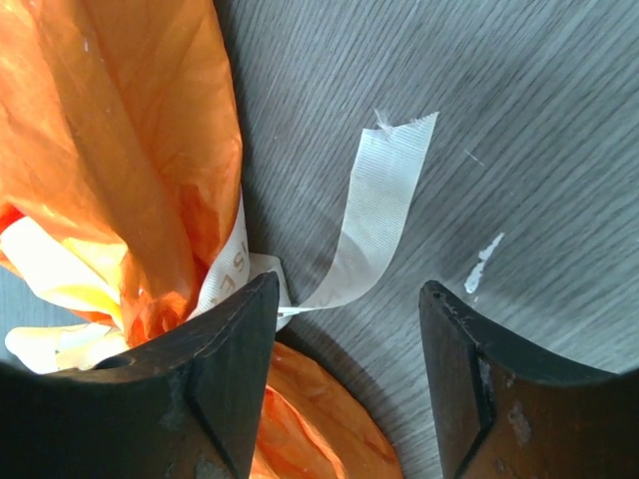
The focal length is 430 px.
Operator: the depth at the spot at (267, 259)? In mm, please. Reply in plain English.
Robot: Judging by eye, the spot at (267, 259) is 203mm from the camera.
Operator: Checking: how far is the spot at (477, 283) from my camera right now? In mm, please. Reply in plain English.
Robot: Looking through the camera, the spot at (477, 283) is about 146mm away.
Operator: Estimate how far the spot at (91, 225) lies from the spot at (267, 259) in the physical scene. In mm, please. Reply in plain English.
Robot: A string stretched from the spot at (267, 259) to the spot at (91, 225) would measure 94mm.
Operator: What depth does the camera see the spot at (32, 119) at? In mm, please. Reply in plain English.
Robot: The image puts the spot at (32, 119) at a depth of 103mm.
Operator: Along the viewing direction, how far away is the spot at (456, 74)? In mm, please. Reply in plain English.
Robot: In camera coordinates, the spot at (456, 74) has a depth of 126mm.
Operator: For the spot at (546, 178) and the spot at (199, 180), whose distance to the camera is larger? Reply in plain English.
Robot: Comparing the spot at (199, 180) and the spot at (546, 178), the more distant object is the spot at (199, 180).
